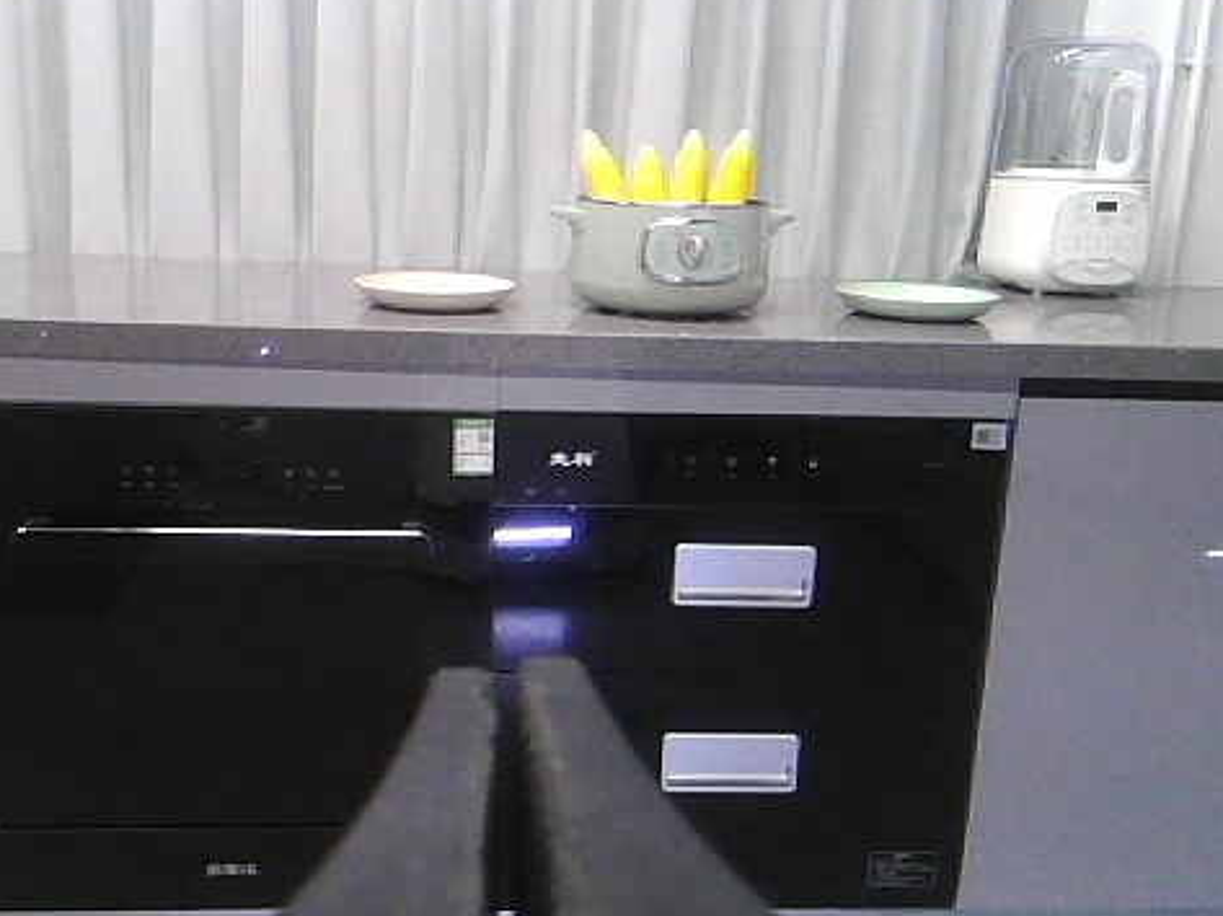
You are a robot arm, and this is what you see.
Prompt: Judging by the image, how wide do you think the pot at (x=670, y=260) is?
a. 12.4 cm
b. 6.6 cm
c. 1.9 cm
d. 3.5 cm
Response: a.

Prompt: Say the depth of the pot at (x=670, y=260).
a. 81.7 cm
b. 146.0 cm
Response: b.

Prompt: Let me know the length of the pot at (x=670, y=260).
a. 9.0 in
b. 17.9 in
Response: a.

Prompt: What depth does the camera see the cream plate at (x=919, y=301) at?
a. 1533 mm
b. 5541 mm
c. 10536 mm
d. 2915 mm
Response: a.

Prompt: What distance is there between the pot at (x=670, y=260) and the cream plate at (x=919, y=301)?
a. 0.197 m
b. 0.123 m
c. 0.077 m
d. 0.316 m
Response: d.

